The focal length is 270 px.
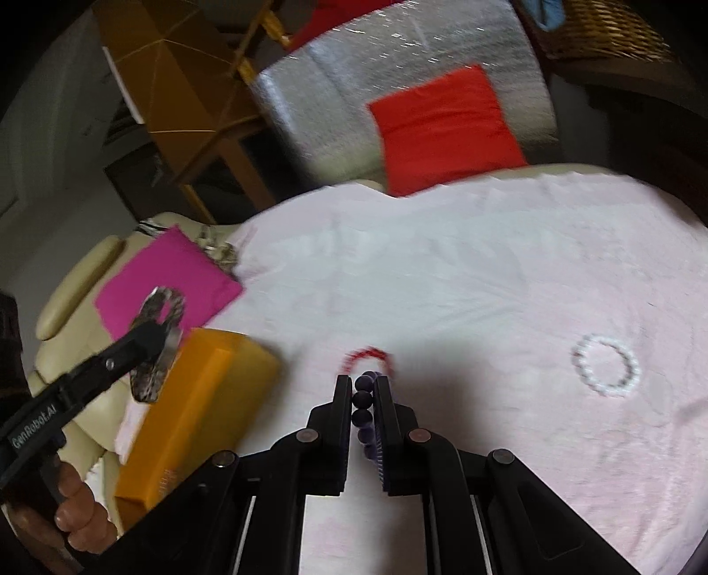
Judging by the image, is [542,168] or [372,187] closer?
[542,168]

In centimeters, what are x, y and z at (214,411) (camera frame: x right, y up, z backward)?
(-15.4, -10.6, -24.9)

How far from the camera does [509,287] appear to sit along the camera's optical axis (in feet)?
0.84

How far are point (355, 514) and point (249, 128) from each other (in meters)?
1.18

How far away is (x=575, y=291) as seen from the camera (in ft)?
0.69

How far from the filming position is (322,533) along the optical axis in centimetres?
16.5

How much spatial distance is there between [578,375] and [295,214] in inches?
27.35

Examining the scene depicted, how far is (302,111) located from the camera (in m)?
0.81

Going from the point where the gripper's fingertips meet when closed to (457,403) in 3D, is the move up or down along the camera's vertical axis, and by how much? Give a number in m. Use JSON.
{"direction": "down", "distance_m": 0.037}

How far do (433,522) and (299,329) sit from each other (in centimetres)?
35.0

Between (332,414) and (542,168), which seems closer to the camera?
(332,414)

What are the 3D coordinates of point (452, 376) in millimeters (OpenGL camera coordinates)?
(80, -55, -220)

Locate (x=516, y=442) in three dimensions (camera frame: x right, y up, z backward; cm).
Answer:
(11.3, -9.3, -15.5)

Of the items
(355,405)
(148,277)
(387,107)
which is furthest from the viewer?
(387,107)

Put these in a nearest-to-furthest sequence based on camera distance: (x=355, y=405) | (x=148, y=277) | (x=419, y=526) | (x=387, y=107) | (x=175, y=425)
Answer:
(x=355, y=405) → (x=419, y=526) → (x=175, y=425) → (x=148, y=277) → (x=387, y=107)

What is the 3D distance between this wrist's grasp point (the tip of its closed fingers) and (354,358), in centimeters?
15.9

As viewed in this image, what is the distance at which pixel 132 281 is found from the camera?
1.846ft

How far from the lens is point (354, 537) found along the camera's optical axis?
0.15 meters

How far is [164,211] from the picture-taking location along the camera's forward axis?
11.472ft

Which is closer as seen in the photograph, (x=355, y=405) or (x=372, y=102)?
(x=355, y=405)

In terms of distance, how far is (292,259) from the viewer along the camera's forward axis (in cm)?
62.8

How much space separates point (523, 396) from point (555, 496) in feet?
0.50

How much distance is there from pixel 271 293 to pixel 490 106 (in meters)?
0.77

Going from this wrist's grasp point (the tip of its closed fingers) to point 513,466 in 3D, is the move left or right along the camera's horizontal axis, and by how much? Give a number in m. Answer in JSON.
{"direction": "right", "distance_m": 0.043}

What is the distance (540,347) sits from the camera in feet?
0.64

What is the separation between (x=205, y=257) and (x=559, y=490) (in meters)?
0.84

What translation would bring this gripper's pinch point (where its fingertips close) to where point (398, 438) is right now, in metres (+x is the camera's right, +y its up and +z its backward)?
(0.011, -0.003, 0.052)
